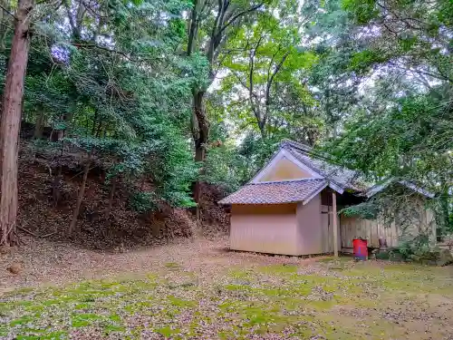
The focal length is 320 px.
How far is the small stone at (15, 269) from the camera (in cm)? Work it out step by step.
Opposite edges: (7, 268), (22, 268)
Physical span ≈ 31.2 cm
Span in pixels = 22 - 7 = 15 px
Depth = focal length * physical span / span in pixels = 320 * 31.2 / 15 = 665.6 cm
